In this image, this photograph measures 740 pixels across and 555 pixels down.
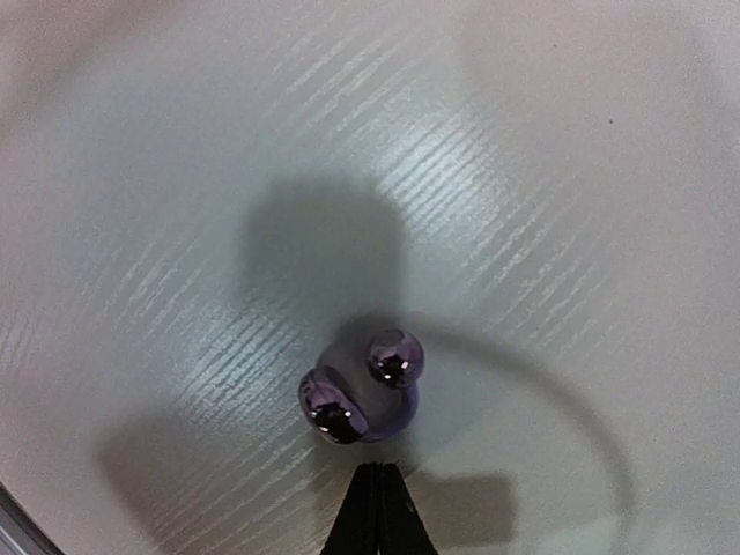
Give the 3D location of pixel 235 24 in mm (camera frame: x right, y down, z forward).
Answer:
(-35, -64, 82)

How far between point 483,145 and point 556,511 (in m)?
0.108

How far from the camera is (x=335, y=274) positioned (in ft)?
0.292

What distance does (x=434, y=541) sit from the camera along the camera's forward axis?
3.87 inches

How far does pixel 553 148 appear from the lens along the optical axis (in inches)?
3.33

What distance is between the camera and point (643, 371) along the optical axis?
9.1 cm

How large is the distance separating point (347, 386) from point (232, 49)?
0.087m

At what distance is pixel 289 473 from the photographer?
0.096m

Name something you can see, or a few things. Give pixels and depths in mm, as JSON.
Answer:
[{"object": "shiny purple-silver earbud", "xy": [333, 407], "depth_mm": 80}]

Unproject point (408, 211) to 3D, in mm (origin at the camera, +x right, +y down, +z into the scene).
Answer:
(8, -15, 87)

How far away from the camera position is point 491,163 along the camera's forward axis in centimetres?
8.5

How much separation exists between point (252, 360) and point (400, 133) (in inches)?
2.51

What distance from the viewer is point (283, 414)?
0.307 ft

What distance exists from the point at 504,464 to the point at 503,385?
2.4cm

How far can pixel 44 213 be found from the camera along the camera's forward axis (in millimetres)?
88
